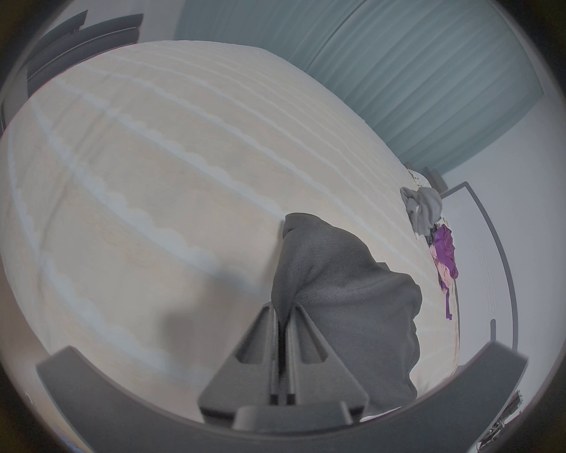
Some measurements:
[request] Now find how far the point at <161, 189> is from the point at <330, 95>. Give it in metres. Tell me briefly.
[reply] The straight-line distance between the point at <330, 95> and the point at <161, 189> is 0.985 metres.
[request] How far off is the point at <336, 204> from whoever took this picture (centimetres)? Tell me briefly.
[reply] The range from the camera to the point at <336, 204> is 21.4 centimetres.
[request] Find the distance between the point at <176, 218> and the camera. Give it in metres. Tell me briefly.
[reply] The camera is separated from the point at <176, 218> by 0.104 metres.
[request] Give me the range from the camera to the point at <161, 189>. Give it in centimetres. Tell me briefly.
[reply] The range from the camera to the point at <161, 189> is 10.4 centimetres.
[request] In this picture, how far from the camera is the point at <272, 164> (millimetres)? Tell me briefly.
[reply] From the lens, the point at <272, 164> is about 180 millimetres away.
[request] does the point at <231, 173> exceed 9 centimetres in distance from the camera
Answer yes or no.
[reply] yes
